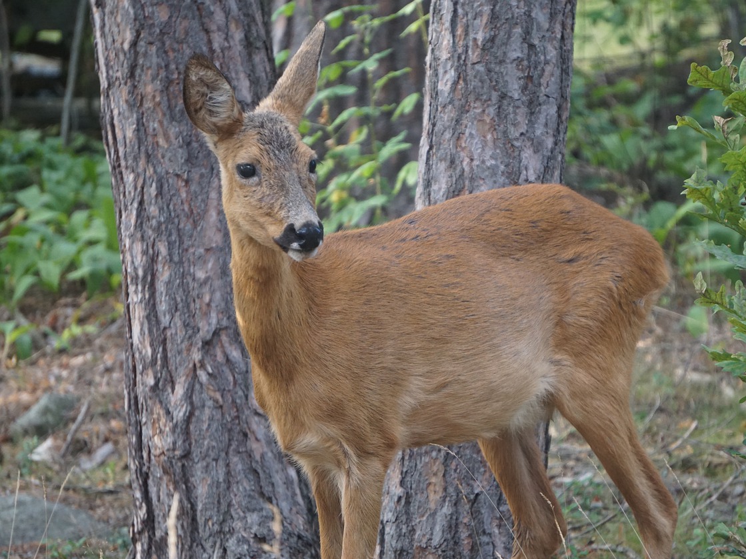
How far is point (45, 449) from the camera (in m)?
13.844
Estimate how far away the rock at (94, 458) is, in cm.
1380.5
